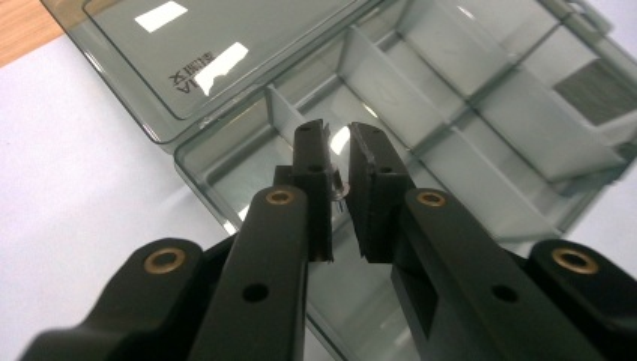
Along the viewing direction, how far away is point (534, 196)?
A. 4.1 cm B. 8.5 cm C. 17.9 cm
C
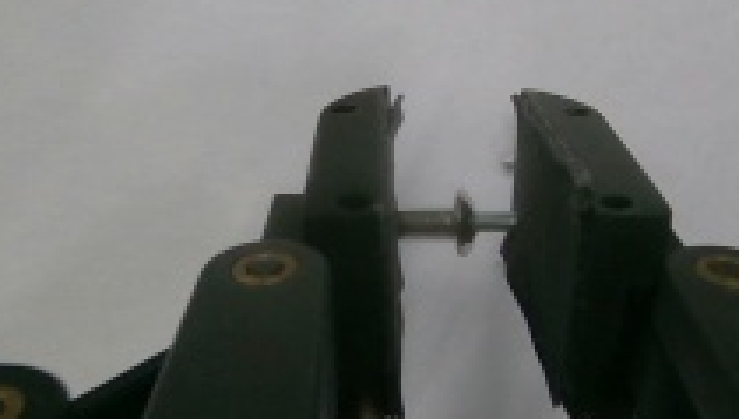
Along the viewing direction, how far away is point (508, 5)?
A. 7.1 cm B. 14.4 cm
B
